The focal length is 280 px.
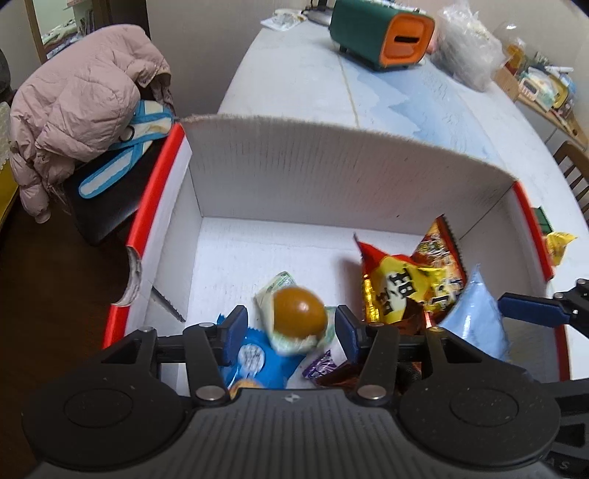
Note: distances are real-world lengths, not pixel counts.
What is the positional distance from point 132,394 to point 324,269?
19.6 centimetres

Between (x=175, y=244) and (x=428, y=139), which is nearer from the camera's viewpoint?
(x=175, y=244)

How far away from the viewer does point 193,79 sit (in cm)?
94.4

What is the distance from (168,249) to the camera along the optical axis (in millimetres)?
158

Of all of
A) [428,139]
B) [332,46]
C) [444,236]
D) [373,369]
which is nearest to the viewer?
[373,369]

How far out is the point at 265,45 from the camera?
464 millimetres

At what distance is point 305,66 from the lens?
0.423m

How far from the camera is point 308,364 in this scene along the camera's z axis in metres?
0.189

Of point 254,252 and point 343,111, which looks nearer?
point 254,252

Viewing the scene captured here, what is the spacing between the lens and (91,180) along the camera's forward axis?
1.955ft

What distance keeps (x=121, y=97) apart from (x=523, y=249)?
79.9 cm

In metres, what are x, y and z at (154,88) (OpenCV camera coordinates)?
(-0.460, -0.530, 0.734)

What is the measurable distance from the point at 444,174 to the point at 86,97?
768 mm

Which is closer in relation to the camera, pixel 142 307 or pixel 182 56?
pixel 142 307

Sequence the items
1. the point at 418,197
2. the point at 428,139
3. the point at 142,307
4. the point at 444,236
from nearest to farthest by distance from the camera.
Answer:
the point at 142,307 → the point at 444,236 → the point at 418,197 → the point at 428,139

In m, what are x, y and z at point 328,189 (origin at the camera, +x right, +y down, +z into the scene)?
(0.030, -0.045, 0.216)

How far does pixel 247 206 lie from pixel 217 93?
102.8 centimetres

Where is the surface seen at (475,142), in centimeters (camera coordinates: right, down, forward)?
(32.5, -18.3, 38.3)

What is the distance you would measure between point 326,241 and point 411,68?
541mm

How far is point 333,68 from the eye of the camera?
0.434m

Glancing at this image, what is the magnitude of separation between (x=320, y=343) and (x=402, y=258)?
90mm

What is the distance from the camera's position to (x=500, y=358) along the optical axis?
149mm

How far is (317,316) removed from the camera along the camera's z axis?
176 mm
